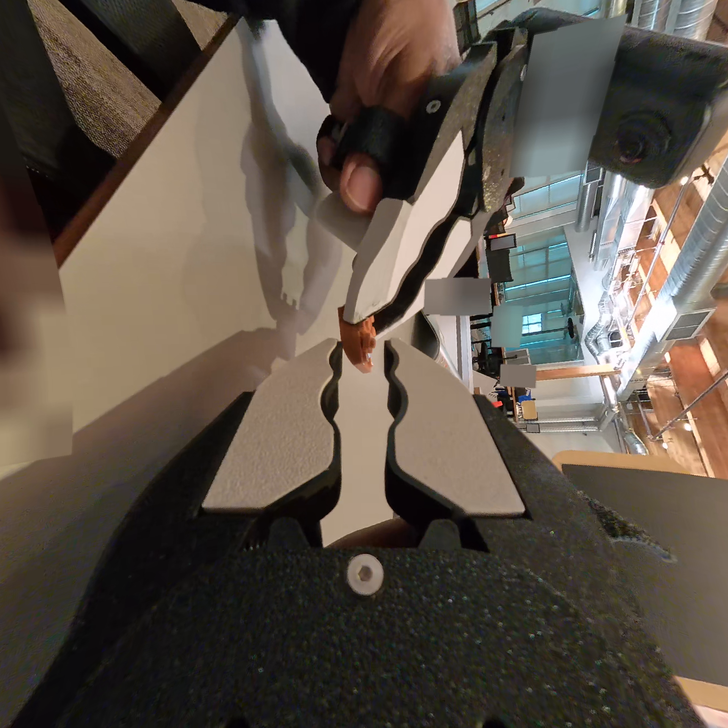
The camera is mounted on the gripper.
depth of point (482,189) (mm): 163
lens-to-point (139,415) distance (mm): 103
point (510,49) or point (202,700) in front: point (202,700)
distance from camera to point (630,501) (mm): 549
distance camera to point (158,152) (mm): 121
